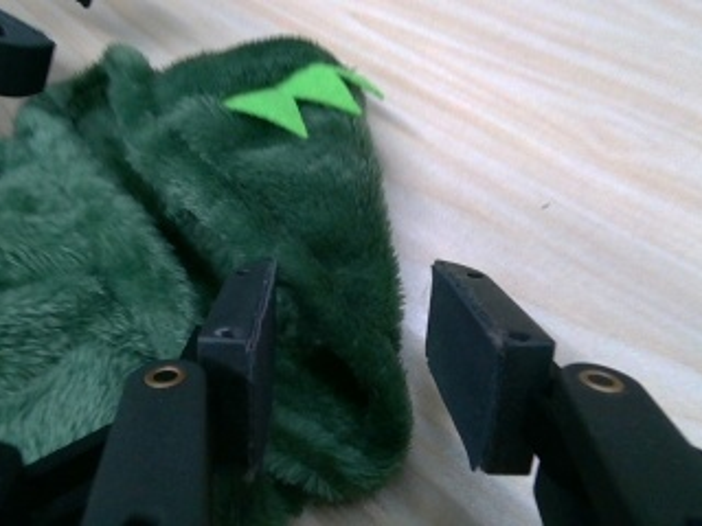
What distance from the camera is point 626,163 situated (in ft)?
0.497

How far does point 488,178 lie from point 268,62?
0.076 meters

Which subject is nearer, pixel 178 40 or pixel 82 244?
pixel 82 244

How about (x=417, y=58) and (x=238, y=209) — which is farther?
(x=417, y=58)

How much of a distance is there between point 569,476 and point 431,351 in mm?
37

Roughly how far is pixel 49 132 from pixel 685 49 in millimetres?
199

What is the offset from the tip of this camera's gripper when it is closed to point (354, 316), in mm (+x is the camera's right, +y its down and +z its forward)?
(2, 4, -22)

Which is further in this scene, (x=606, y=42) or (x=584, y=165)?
(x=606, y=42)

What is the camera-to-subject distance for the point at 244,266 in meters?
0.085

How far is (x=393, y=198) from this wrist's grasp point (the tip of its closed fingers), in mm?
46

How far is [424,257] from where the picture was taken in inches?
5.43

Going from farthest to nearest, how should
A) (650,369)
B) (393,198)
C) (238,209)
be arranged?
(393,198), (650,369), (238,209)

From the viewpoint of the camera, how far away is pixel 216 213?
0.292 ft

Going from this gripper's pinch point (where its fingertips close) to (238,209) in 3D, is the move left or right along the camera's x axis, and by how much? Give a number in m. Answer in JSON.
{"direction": "left", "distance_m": 0.020}

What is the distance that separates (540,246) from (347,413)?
0.263ft

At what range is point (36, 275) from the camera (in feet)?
0.310

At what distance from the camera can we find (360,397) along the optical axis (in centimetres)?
9.1

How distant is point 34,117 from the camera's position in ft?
0.327

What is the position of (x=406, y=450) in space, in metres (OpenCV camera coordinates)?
(0.013, 0.043, 0.112)

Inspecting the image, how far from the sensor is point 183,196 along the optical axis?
0.089m

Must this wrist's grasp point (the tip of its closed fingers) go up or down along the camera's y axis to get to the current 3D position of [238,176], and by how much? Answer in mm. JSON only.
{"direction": "up", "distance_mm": 24}

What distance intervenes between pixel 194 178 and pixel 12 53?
0.232 feet

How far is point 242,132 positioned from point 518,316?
73 mm

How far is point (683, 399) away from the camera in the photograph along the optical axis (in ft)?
0.393

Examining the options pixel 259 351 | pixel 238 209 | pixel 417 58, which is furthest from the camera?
pixel 417 58

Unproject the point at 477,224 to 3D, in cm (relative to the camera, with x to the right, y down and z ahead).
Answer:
(3.6, -1.1, 14.2)

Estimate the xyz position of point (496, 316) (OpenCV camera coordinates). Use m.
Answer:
(0.022, 0.008, 0.076)
